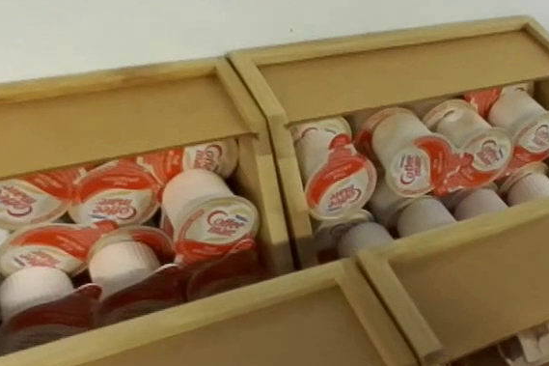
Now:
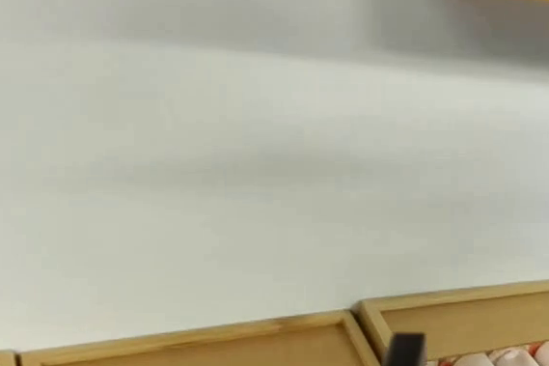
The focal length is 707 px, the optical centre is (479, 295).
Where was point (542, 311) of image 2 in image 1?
[489, 56]
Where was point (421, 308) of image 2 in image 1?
[316, 59]
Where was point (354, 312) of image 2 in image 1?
[229, 61]
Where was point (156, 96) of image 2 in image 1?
out of view
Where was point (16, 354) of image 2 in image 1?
out of view
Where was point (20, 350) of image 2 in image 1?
out of view
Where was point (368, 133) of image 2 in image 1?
out of view
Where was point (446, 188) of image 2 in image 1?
out of view
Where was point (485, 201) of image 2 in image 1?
out of view
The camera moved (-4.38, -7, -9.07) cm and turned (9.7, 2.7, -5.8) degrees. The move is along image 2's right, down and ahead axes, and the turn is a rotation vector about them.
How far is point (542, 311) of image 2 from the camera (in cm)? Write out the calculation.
Match in image 1: (489, 56)
Lens distortion: small
With the camera's turn undone = (489, 56) rotated by (-9.7, -2.7, 5.8) degrees = (473, 184)
Shift in y = 184 - 311 = -127 px
Pixels from centre = 184 - 295 = -111 px
Depth = (focal length · move down - pixels from centre · move ahead) / shift = (707 · (-7) - (-111) · (-9.07)) / (-127) = (-4949 - 1006.77) / (-127) = -5955.77 / (-127) = 46.9 cm
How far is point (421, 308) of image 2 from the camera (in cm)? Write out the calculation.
Match in image 1: (316, 59)
Lens distortion: small
With the camera's turn undone = (316, 59) rotated by (-9.7, -2.7, 5.8) degrees = (306, 168)
Shift in y = 168 - 308 = -140 px
Pixels from centre = 168 - 295 = -127 px
Depth = (focal length · move down - pixels from centre · move ahead) / shift = (707 · (-7) - (-127) · (-9.07)) / (-140) = (-4949 - 1151.89) / (-140) = -6100.89 / (-140) = 43.6 cm
